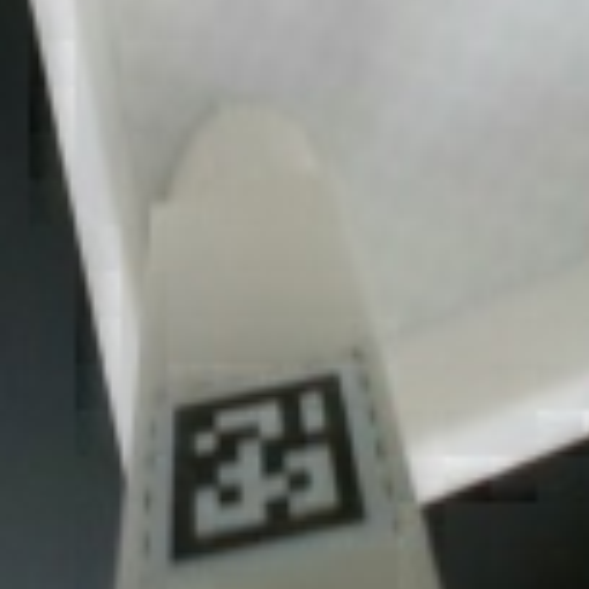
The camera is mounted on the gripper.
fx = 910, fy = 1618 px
Need depth of pixel [384, 228] from the camera. Tell me briefly.
The distance between the lens and pixel [384, 228] is 182 mm.

What's the camera depth reading for pixel [170, 176]? Tell me briefly.
In camera coordinates, pixel [170, 176] has a depth of 176 mm.

how far away is pixel [563, 193] from the camera in this shot
Tell me briefly.
The depth of pixel [563, 193] is 184 mm.

Tell me how far it is between pixel [459, 37] and pixel [568, 106]. Tell me briefly.
Pixel [459, 37] and pixel [568, 106] sit about 23 mm from each other.

Along the viewing direction, how far away is pixel [459, 37]? Use a full sentence.
From the viewpoint of this photo, pixel [459, 37] is 176 mm away.

Tell me the distance from the viewpoint to pixel [516, 516]. Tell me briefly.
From the lens, pixel [516, 516] is about 200 mm away.

Depth reading at pixel [268, 49]? Use a full sentence.
Seen from the camera, pixel [268, 49] lies at a depth of 173 mm.

What's the 3D distance pixel [384, 228] to pixel [170, 176]? Tell me briefly.
As the crow flies, pixel [384, 228] to pixel [170, 176] is 43 mm.

